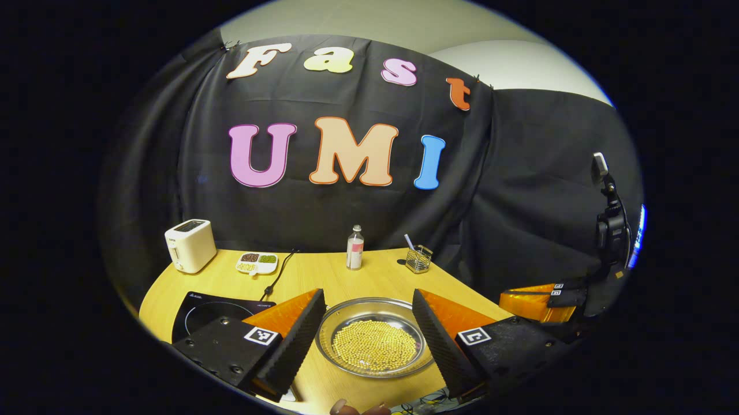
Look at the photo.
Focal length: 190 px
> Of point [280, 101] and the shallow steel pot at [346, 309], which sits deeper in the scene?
point [280, 101]
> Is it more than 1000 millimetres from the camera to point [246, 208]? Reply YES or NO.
NO
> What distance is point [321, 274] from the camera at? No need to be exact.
60 centimetres
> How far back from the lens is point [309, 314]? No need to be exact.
10 centimetres
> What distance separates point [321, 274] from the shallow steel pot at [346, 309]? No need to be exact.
27 centimetres
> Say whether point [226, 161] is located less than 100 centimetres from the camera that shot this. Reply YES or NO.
YES
